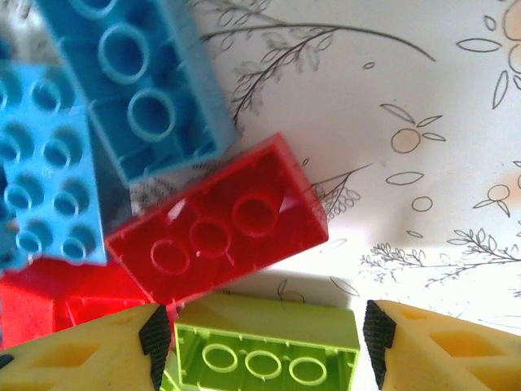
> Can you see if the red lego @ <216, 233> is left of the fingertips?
yes
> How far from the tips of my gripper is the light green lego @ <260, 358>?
3 centimeters
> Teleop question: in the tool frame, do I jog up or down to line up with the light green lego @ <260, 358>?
down
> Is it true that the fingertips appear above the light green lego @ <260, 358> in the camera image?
yes
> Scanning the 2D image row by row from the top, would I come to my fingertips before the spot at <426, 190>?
no
